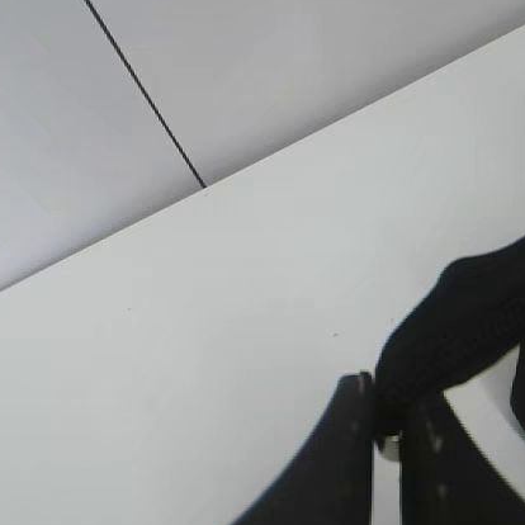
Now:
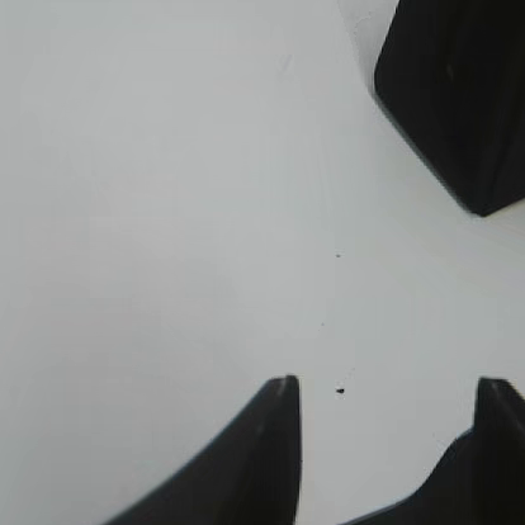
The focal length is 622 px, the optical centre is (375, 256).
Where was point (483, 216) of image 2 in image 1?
out of view
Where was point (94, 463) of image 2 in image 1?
out of view
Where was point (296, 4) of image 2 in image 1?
[368, 285]
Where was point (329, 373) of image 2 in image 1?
out of view
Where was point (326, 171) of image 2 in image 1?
out of view
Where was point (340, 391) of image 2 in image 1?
out of view
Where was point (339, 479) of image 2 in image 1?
out of view
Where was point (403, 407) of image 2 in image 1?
out of view
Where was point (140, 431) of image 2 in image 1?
out of view
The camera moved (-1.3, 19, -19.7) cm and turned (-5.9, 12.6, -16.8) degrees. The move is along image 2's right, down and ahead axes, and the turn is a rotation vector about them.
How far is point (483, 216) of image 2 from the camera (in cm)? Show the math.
Match in image 1: out of view, so can't triangulate
Estimated depth ≈ 45.8 cm
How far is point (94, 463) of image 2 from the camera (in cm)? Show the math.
Match in image 1: out of view, so can't triangulate
Estimated depth ≈ 33.1 cm
